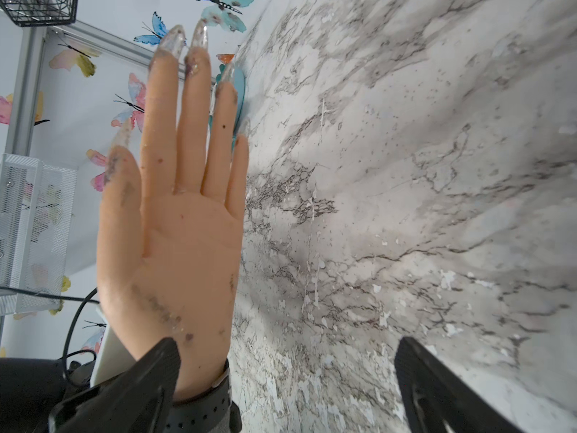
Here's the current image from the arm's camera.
Along the camera's viewing axis, the surface at x=500, y=67 is 13.3 cm out.
Relative to the camera, the surface at x=379, y=123 sits at a depth of 19.4 cm.
The straight-line distance between the surface at x=360, y=302 and the surface at x=146, y=23 is 68.8 cm.
From where the picture was taken, the surface at x=360, y=302 is about 19.3 cm away.
The range from the camera to the surface at x=256, y=60 is 43.1 cm.
